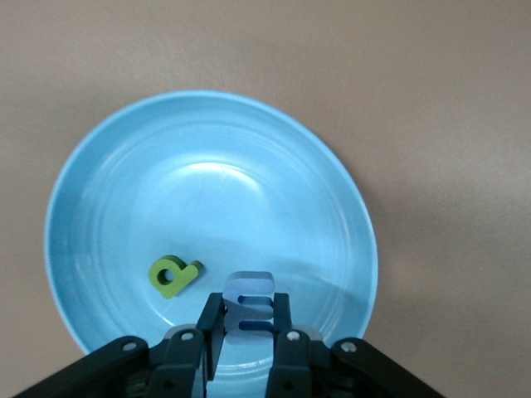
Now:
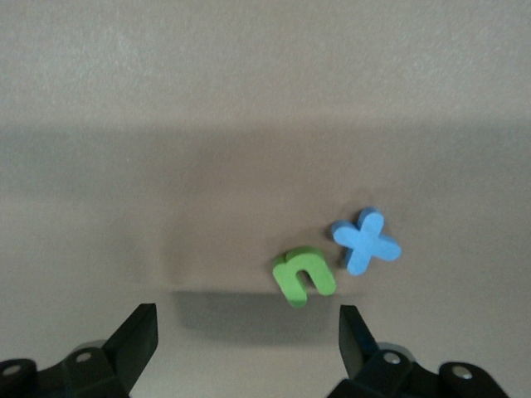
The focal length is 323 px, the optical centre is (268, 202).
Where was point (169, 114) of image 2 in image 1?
out of view
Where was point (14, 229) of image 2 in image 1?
out of view
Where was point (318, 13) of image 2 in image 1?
out of view
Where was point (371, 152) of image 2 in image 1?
out of view
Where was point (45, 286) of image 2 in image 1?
out of view
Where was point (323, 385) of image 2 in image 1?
out of view
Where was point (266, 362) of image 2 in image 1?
out of view
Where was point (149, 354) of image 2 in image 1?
on the gripper
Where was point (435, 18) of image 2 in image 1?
out of view
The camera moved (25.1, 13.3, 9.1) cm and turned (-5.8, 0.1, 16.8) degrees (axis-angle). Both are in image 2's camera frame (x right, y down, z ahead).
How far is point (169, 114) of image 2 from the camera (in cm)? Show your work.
Match in image 1: out of view, so can't triangulate
Estimated depth ≈ 13.4 cm
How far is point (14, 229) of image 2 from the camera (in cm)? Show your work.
Match in image 1: out of view, so can't triangulate
Estimated depth ≈ 15.2 cm
